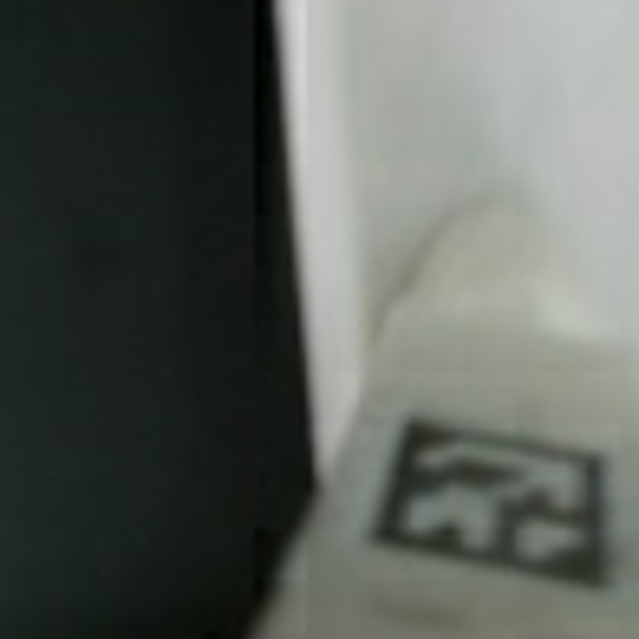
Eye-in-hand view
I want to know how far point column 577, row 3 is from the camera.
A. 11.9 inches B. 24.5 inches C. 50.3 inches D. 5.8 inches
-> D
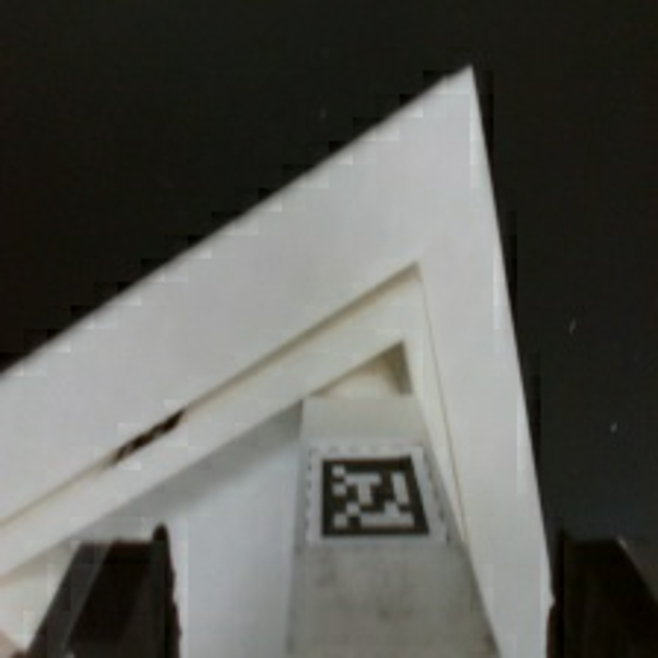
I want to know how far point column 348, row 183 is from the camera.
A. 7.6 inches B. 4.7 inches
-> B
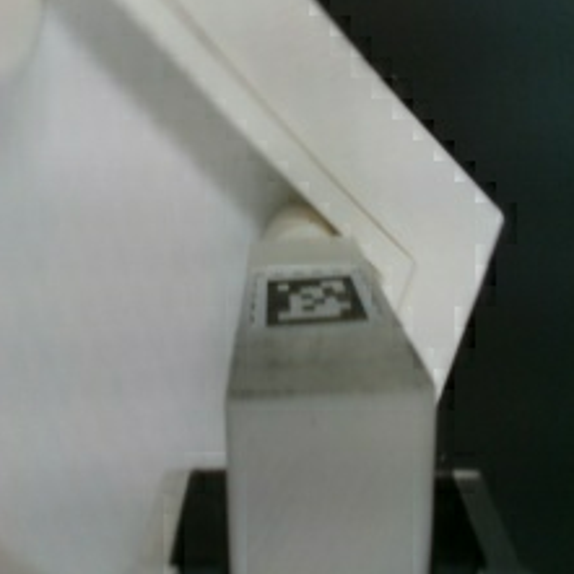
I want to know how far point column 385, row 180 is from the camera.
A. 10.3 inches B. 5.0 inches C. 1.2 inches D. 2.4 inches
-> B
